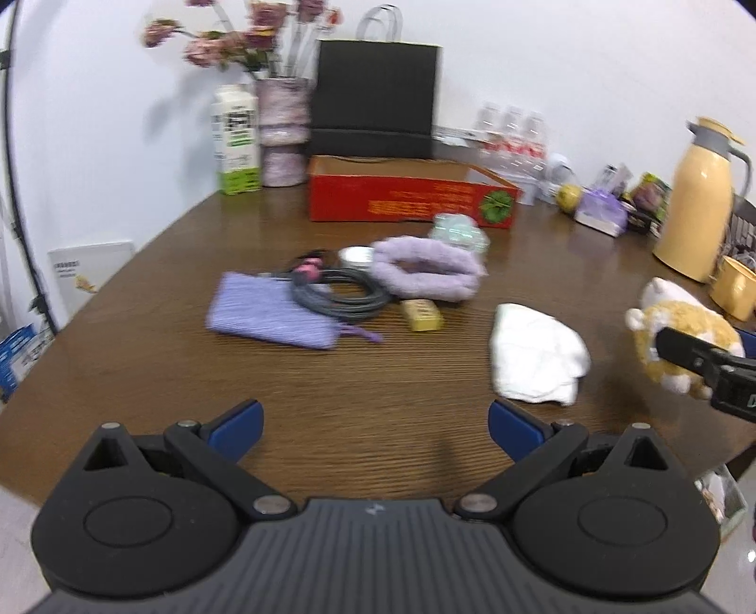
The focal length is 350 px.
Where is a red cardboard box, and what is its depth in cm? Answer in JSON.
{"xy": [366, 188], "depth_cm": 48.7}
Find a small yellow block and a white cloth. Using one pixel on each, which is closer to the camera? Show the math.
Small yellow block: pixel (424, 316), depth ≈ 28.5 cm
White cloth: pixel (539, 359), depth ≈ 24.5 cm
Comparison: 24.5 < 28.5
Closer: white cloth
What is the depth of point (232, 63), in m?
0.638
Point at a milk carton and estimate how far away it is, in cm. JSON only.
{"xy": [235, 107], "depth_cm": 56.9}
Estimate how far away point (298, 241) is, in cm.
44.5
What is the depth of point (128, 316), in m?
0.282
